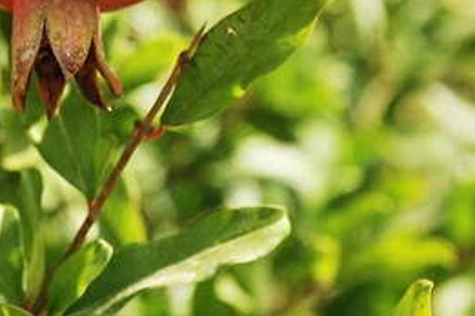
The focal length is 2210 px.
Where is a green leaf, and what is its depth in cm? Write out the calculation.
Pixel: (184, 256)
Edge pixels: (68, 313), (286, 217)
Size in the image = sqrt((286 - 68)^2 + (313 - 217)^2) = 238 px
Real size: about 6.6 cm
Distance = focal length * real size / size in the image = 2210 * 6.6 / 238 = 61.3 cm
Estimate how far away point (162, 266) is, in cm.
61.0
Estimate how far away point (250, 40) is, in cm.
61.7
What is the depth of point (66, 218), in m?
0.82
